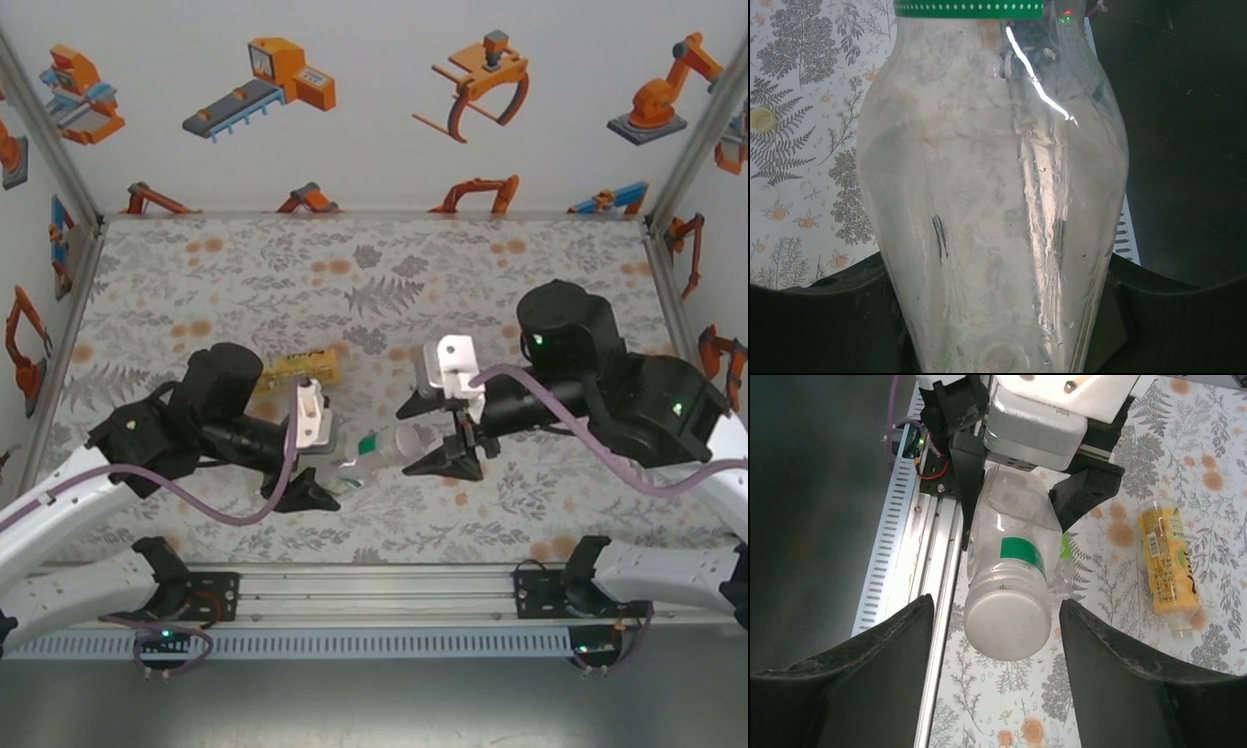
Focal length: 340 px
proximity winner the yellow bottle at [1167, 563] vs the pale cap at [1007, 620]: the pale cap
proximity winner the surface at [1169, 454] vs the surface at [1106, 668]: the surface at [1106, 668]
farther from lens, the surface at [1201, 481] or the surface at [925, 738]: the surface at [1201, 481]
